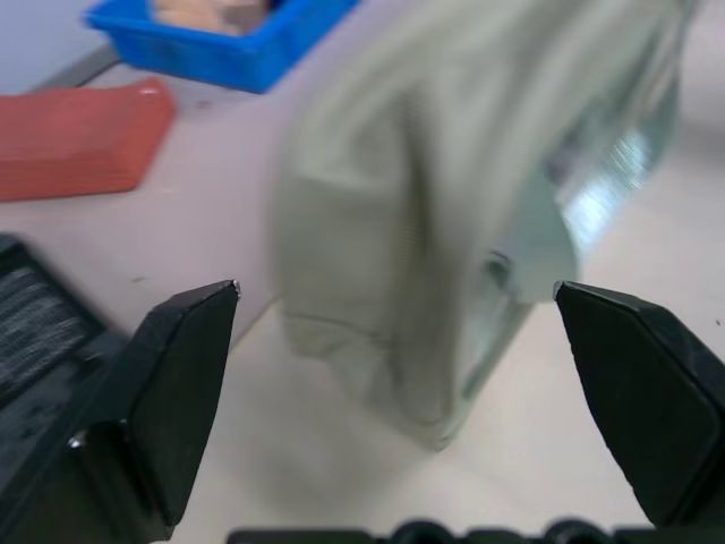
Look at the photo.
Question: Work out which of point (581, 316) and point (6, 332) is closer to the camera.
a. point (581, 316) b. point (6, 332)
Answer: a

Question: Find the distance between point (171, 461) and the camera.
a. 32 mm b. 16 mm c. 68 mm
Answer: c

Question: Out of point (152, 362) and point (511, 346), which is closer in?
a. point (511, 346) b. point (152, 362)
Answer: b

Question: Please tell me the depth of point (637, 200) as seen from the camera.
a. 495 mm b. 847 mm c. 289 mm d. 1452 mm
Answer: c

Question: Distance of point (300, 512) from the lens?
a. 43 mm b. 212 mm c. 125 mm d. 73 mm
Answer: b

